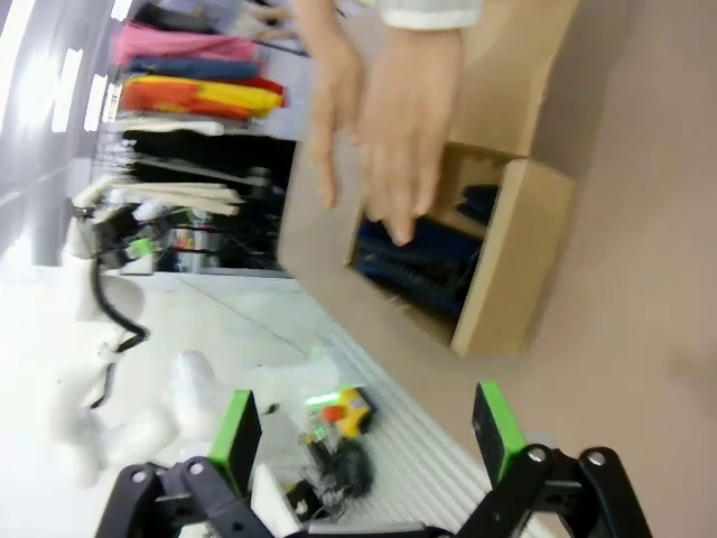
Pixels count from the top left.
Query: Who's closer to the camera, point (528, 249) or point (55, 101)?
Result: Looks like point (528, 249).
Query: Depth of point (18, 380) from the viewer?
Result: I'd estimate 1.42 m.
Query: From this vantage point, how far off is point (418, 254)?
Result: About 0.39 m.
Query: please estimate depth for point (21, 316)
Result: It's roughly 1.39 m from the lens.
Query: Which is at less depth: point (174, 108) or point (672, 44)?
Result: Point (672, 44) is in front.
